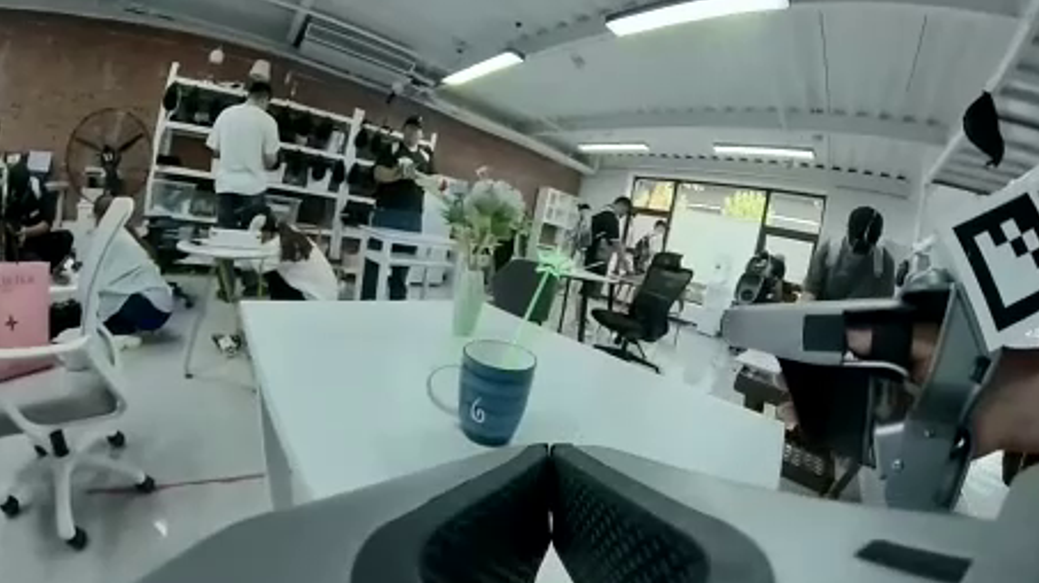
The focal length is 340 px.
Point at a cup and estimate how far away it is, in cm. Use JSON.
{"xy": [494, 389], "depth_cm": 37.2}
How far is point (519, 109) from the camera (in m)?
5.986
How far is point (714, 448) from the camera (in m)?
0.471
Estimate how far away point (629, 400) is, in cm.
60.1
